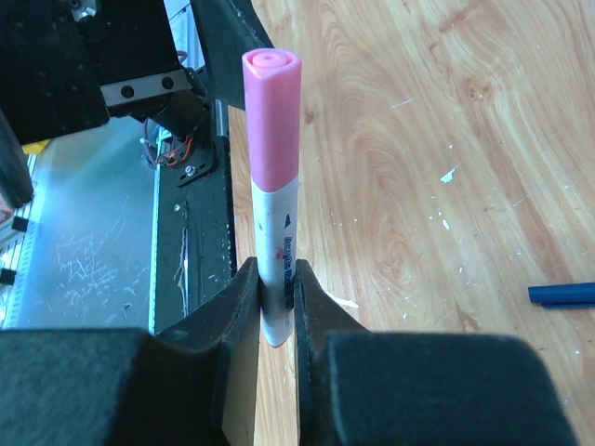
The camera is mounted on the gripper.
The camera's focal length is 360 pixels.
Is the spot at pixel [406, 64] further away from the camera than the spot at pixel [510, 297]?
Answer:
Yes.
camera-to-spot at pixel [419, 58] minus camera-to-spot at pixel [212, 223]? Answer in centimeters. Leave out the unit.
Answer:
-8
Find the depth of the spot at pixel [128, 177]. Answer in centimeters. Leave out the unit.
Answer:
57
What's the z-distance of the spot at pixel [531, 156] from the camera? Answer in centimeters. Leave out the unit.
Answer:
27
